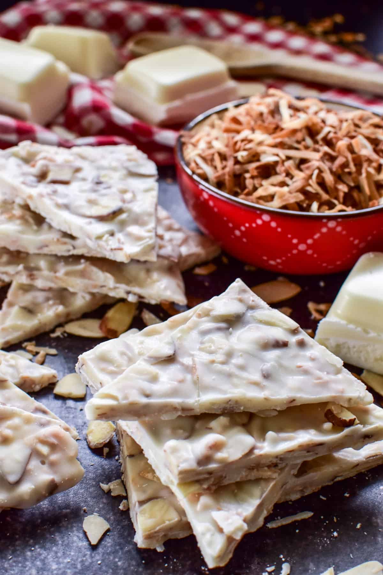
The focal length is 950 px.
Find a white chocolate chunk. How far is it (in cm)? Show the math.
Pixel: (228, 367)
Edge pixels: (97, 392), (338, 357)
Apparent size = √((338 − 97)² + (392 − 357)²) = 244 px
Real size ≈ 7.3 cm
Depth = focal length × real size ÷ apparent size = 950 × 7.3 ÷ 244 = 28.4 cm
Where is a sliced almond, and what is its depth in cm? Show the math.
Pixel: (276, 290)
Edge pixels: (252, 291), (301, 288)
Apparent size = √((301 − 252)² + (291 − 288)²) = 49 px
Real size ≈ 1.9 cm
Depth = focal length × real size ÷ apparent size = 950 × 1.9 ÷ 49 = 36.8 cm
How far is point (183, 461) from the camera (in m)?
0.27
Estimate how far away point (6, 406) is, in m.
0.29
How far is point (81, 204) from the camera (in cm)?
34.4
